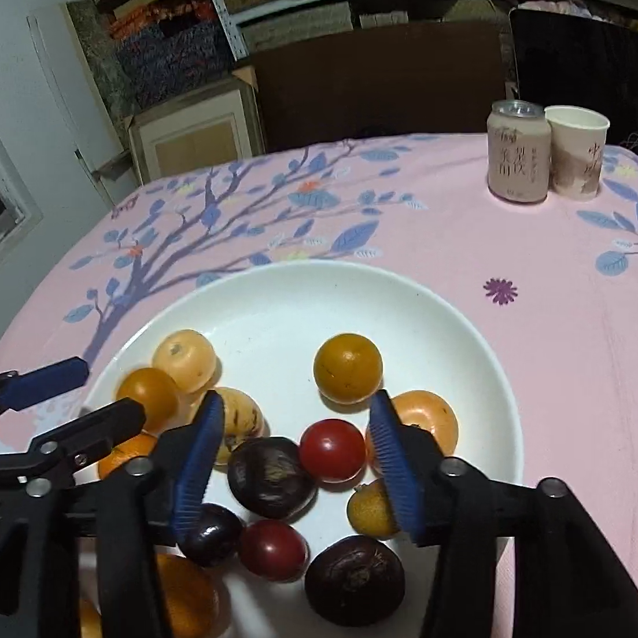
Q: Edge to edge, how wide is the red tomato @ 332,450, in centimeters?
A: 3.0 centimeters
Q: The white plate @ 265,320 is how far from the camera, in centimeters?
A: 25.1 centimeters
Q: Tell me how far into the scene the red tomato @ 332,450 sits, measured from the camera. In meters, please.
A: 0.147 meters
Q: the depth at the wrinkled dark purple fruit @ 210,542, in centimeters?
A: 13.5 centimeters
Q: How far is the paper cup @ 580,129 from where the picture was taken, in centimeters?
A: 21.4 centimeters
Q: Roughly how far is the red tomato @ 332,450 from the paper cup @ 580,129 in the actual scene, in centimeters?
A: 33.4 centimeters
